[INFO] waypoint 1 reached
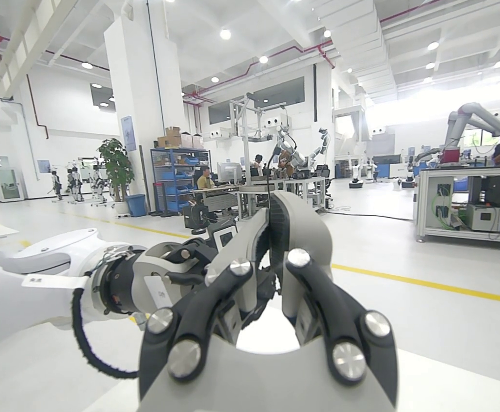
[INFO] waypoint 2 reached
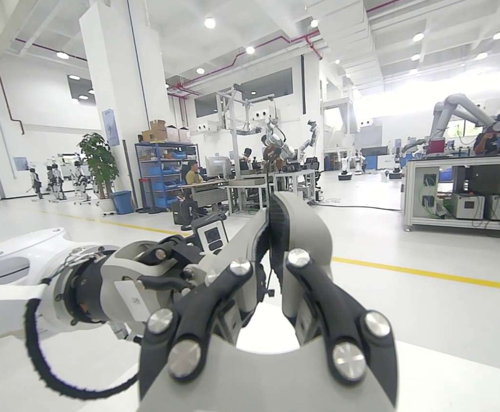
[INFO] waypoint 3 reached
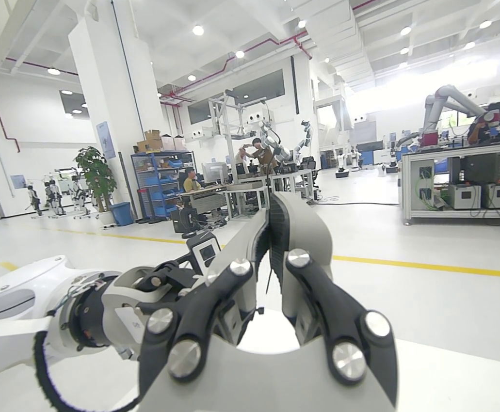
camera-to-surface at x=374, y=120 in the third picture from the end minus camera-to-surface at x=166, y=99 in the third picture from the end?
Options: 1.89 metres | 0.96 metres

1.89 metres

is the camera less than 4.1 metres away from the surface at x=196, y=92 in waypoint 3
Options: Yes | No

No

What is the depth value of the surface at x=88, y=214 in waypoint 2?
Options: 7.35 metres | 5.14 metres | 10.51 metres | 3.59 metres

5.14 metres

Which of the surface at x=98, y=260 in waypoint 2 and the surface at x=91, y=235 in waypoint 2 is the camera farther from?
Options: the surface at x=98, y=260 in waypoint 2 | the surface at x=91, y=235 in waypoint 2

the surface at x=91, y=235 in waypoint 2

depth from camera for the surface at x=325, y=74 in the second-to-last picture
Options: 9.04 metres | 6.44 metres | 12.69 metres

6.44 metres

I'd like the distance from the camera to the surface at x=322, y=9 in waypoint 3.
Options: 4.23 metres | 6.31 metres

4.23 metres

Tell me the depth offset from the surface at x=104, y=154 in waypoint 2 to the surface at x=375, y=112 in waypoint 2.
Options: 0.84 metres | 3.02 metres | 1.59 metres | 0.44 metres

1.59 metres

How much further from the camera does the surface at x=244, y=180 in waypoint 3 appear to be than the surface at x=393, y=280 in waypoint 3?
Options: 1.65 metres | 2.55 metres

2.55 metres

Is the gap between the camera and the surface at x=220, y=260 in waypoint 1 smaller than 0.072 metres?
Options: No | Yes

No

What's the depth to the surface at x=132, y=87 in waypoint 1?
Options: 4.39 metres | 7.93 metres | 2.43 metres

4.39 metres

